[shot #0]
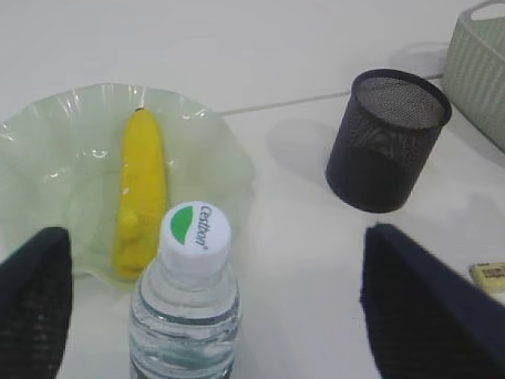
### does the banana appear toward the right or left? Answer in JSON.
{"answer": "left"}

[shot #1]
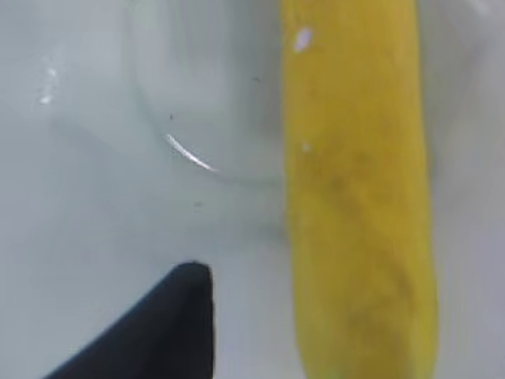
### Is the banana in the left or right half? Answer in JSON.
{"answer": "right"}

